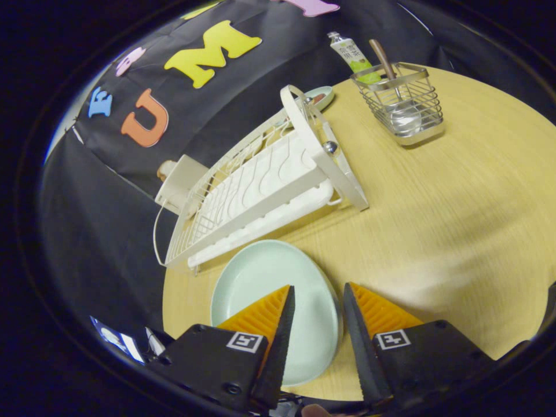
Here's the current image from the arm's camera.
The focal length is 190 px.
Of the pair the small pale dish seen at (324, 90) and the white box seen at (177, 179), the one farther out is the white box.
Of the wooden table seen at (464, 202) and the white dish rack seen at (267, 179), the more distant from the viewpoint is the white dish rack.
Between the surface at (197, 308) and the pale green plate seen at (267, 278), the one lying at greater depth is the surface at (197, 308).
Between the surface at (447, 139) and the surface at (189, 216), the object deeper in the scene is the surface at (189, 216).
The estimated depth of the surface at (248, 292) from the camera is 0.215 m.
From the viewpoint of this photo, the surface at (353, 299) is 0.101 m away.
